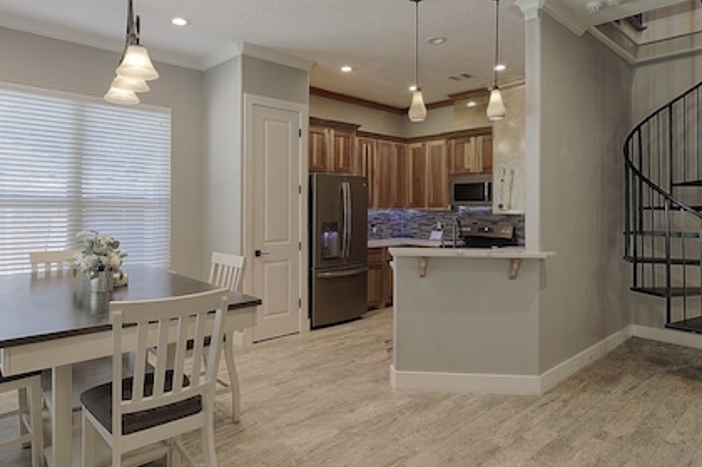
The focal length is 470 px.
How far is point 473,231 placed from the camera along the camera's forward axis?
20.9ft

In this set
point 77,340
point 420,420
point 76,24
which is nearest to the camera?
point 77,340

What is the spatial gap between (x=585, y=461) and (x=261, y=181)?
337 cm

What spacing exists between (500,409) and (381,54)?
11.0 ft

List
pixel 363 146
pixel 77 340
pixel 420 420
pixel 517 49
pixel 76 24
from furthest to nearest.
pixel 363 146 → pixel 517 49 → pixel 76 24 → pixel 420 420 → pixel 77 340

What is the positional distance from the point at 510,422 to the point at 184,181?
3.66 meters

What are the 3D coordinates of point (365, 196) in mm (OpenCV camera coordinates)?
(156, -464, 5737)

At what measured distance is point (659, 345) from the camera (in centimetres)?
486

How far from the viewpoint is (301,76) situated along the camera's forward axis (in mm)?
4911

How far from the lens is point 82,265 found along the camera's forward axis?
2.59 meters

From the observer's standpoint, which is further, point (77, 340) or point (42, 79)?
point (42, 79)

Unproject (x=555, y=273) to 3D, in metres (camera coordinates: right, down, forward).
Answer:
(1.56, 0.29, 3.75)

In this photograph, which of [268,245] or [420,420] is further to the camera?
[268,245]

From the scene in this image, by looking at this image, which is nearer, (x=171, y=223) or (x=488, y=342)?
(x=488, y=342)

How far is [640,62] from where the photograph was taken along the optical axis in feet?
16.0

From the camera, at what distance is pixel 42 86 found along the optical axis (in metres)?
3.82

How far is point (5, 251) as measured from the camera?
3.72m

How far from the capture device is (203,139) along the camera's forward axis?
4.88 m

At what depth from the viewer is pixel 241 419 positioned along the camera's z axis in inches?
121

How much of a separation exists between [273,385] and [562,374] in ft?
7.38

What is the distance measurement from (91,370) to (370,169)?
4456mm

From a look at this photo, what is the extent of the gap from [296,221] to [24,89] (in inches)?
107

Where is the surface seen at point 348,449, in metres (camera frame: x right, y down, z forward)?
(-0.02, 1.20, 2.74)
